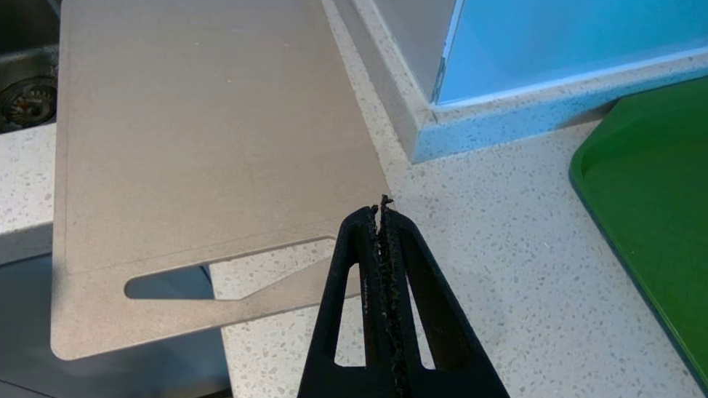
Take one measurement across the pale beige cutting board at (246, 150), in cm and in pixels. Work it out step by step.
Real size ≈ 25.2 cm
Endpoints: (56, 179), (368, 133)
Apparent size = sqrt((368 - 56)^2 + (179 - 133)^2) = 315 px
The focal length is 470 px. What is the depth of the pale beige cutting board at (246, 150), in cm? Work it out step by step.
Depth = focal length * real size / apparent size = 470 * 25.2 / 315 = 37.6 cm
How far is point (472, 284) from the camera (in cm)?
32.5
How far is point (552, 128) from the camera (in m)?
0.382
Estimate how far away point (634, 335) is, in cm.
30.8
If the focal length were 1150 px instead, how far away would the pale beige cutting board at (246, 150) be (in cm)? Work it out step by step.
Depth = focal length * real size / apparent size = 1150 * 25.2 / 315 = 92.0 cm
